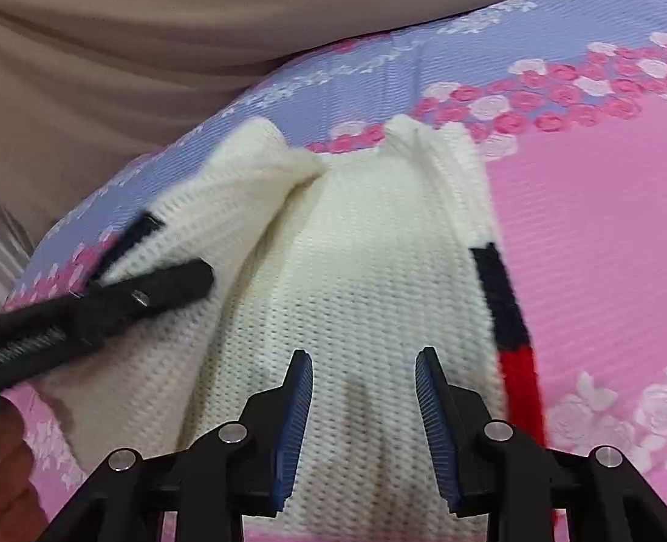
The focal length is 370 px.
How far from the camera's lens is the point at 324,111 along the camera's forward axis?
1.215 ft

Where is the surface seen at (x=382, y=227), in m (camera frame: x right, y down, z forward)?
(0.025, -0.023, 0.195)

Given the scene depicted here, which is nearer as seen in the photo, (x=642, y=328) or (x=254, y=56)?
(x=642, y=328)

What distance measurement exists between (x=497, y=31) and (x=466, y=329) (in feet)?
1.174

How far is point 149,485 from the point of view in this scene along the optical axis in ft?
0.217

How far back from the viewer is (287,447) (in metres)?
0.083

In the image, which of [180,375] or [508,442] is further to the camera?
[180,375]

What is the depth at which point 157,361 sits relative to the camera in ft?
0.477

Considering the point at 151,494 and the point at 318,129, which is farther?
the point at 318,129

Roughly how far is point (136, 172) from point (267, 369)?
48.7 cm

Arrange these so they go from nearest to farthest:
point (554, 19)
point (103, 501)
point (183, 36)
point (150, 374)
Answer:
1. point (103, 501)
2. point (150, 374)
3. point (554, 19)
4. point (183, 36)

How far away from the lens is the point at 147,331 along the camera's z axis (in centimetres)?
14.4

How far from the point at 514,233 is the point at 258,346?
0.487 ft

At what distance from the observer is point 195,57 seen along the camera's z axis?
18.94 inches

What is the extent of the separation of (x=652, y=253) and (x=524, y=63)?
0.755ft

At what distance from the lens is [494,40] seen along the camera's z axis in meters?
0.313

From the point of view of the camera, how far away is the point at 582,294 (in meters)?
0.150

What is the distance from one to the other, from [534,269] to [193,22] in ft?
1.694

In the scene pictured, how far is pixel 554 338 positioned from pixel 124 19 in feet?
2.013

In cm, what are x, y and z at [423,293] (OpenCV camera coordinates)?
(3.9, 1.0, 16.2)

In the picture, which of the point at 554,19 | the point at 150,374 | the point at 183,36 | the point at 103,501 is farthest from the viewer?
the point at 183,36

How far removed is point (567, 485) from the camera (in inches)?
2.34

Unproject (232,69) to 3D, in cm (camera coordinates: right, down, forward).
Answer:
(-16.6, -31.8, 52.1)
